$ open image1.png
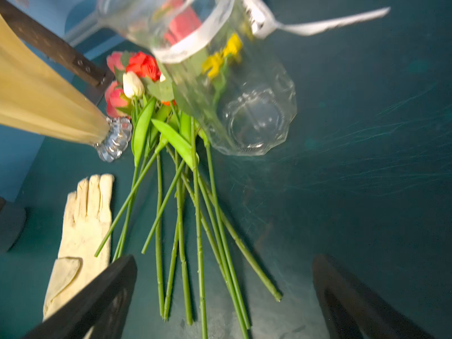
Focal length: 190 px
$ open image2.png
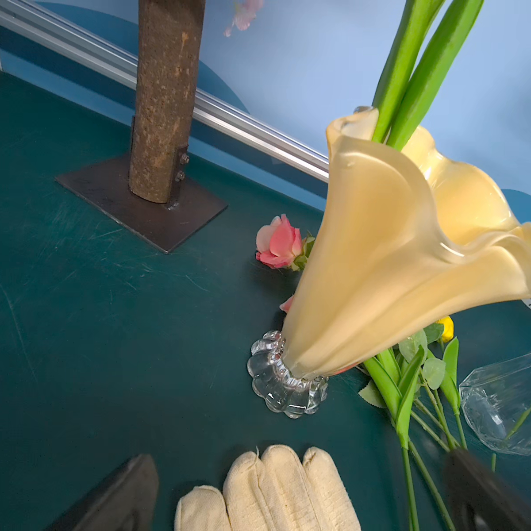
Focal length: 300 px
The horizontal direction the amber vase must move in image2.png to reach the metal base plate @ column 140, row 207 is left.
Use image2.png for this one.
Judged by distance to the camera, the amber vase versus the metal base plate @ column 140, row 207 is closer.
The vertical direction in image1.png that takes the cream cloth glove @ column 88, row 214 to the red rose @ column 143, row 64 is up.
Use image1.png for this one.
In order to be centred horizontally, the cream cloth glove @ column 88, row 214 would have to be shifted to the right.
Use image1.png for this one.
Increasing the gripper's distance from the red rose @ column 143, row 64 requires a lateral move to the right.
